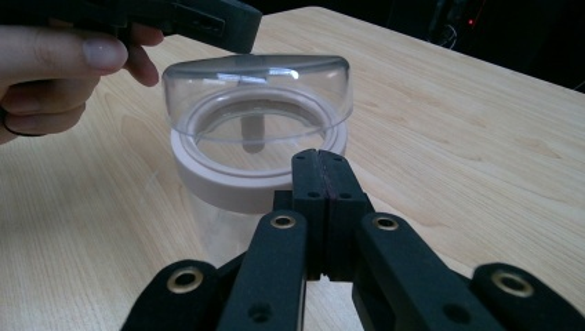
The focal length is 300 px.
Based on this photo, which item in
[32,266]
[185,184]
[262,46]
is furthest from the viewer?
[262,46]

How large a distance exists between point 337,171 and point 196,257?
0.132 meters

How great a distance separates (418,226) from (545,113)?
0.248m

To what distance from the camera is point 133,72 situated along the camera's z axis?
174mm

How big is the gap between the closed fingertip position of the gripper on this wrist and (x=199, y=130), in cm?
5.2

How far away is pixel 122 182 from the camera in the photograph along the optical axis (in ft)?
0.771

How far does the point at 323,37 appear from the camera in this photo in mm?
487

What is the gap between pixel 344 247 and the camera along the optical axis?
81 millimetres

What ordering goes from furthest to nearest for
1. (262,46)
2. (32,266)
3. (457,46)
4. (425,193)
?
(457,46) → (262,46) → (425,193) → (32,266)

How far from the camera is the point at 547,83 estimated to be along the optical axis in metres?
0.387

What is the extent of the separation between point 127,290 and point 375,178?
0.623 feet

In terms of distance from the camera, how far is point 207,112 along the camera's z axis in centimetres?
11.7

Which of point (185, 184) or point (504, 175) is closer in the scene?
point (185, 184)

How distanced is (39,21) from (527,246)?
301 mm

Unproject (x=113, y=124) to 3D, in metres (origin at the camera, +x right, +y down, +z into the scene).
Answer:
(-0.175, -0.040, 0.292)

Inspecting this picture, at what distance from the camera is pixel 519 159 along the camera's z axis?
270 mm

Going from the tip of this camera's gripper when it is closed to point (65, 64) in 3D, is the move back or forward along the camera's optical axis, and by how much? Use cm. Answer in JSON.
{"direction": "forward", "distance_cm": 2.1}

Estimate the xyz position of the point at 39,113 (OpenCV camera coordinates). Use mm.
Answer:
(-142, -29, 167)

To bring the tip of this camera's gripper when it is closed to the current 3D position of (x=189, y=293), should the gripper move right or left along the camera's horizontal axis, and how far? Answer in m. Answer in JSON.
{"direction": "left", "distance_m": 0.028}

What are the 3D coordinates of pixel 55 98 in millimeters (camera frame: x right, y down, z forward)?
(-128, -36, 161)

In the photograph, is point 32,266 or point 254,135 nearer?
point 254,135

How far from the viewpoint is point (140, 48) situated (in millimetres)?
173

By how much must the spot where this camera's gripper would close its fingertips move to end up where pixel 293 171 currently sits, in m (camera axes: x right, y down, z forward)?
(-0.008, -0.005, -0.018)

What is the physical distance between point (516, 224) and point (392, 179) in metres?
0.091

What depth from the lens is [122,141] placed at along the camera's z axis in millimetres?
273

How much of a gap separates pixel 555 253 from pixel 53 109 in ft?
1.057
